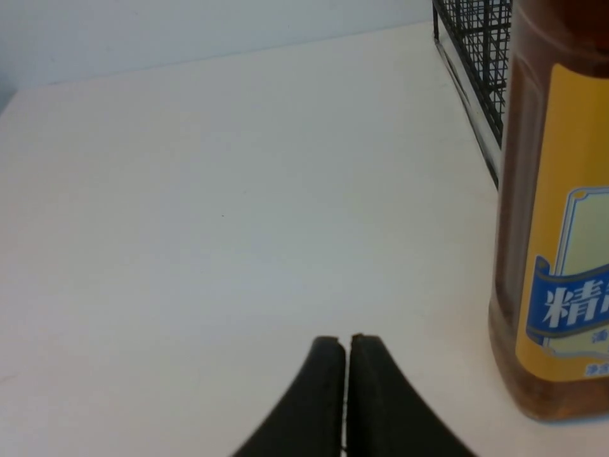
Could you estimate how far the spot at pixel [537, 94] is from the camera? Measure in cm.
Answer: 15.4
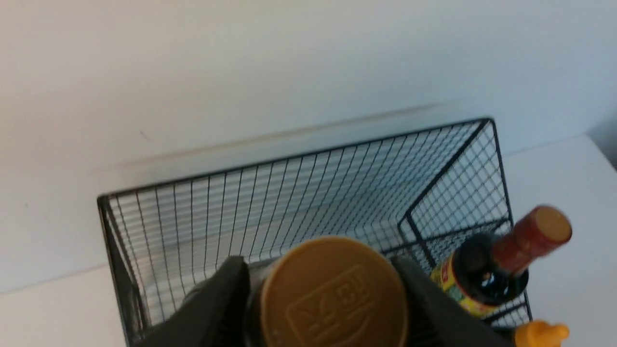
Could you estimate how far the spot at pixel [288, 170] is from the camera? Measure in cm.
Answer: 47.3
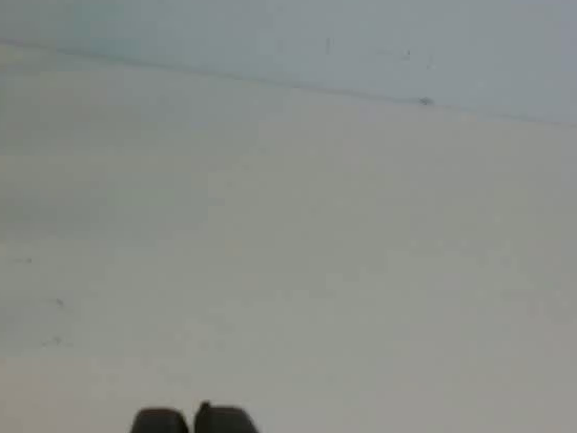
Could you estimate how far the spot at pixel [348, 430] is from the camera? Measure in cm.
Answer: 35.3
